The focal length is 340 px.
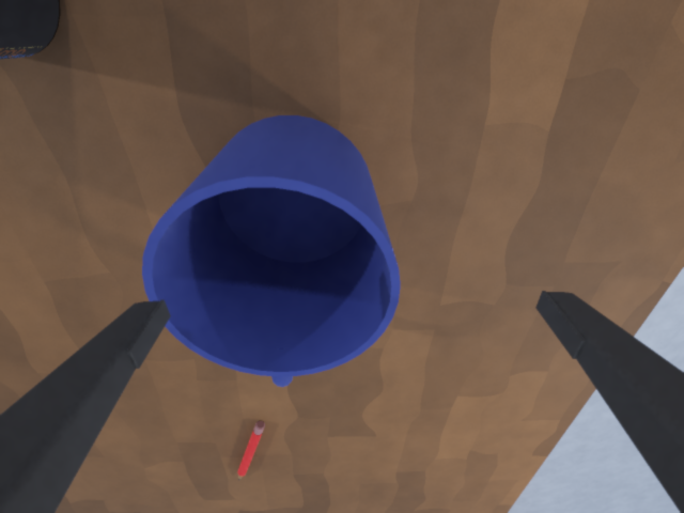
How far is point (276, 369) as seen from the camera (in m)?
0.136

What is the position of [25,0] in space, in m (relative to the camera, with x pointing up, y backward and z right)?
(0.087, -0.114, -0.107)

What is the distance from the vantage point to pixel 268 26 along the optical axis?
0.456 ft

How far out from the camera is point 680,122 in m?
0.167

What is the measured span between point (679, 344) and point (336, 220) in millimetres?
1688

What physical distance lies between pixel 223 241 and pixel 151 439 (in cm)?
24.4

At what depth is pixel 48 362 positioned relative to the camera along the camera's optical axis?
0.802 ft

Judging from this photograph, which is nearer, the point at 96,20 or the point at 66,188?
the point at 96,20

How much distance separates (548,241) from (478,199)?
0.185 feet

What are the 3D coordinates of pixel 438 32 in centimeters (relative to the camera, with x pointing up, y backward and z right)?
(9.4, -14.2, 4.1)

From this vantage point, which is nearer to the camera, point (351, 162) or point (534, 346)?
point (351, 162)

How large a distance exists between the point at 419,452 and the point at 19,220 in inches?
14.31

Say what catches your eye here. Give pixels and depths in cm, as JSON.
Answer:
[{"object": "pen", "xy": [251, 448], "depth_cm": 30.4}, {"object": "mug", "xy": [277, 253], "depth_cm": 19.5}]

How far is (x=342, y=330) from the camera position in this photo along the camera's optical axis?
14.3cm

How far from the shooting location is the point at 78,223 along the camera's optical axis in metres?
0.185

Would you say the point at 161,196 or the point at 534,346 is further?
the point at 534,346

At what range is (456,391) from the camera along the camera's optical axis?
28.2cm

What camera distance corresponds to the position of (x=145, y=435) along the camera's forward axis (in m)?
0.301
